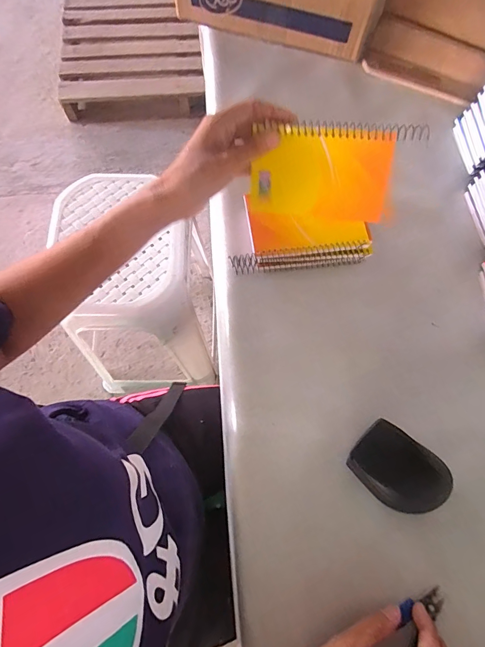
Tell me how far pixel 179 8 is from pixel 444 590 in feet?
2.442

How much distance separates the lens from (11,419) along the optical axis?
22.9cm

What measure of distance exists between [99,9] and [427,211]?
1630mm

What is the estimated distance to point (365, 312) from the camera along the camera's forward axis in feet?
1.406

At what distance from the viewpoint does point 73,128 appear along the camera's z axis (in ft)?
4.694

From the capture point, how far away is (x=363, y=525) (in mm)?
349

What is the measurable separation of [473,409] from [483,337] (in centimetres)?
8.6

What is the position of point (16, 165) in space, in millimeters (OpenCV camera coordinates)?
(-834, -585, 1372)

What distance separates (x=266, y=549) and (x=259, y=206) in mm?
336

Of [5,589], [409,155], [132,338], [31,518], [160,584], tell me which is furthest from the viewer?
[132,338]

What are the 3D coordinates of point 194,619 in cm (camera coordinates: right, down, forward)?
(-5.9, 36.5, 45.8)

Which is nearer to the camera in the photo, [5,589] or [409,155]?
[5,589]

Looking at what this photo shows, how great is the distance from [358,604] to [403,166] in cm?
48.5

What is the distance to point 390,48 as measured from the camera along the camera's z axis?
1.704 ft

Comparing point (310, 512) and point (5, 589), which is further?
point (310, 512)

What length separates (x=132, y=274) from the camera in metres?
0.698

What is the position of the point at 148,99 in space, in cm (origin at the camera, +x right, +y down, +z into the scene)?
(-35.8, -84.9, 140.9)

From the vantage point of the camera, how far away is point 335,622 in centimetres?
31.8

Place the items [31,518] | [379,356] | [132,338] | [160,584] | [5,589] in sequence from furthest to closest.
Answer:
[132,338] → [379,356] → [160,584] → [31,518] → [5,589]

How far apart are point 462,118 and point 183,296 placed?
50.9 cm

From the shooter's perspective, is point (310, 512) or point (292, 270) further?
point (292, 270)

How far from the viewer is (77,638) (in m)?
0.209

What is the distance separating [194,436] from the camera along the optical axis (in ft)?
1.759
